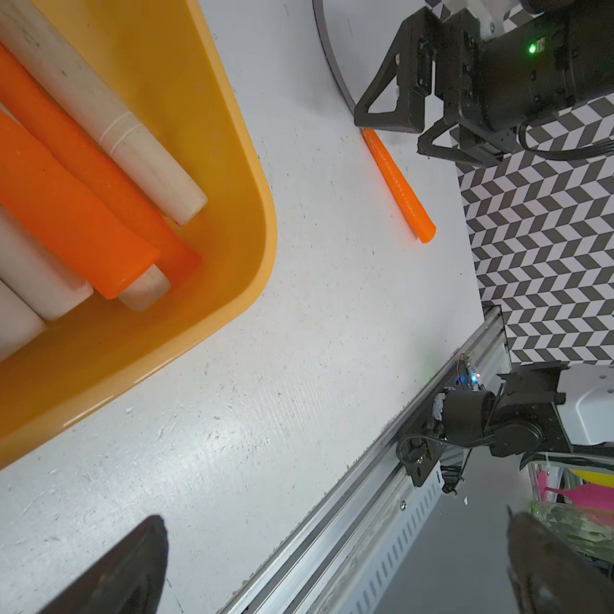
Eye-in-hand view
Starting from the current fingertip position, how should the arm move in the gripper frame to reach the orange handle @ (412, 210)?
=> The move is 12.4 centimeters right, 1.2 centimeters up and 36.9 centimeters forward.
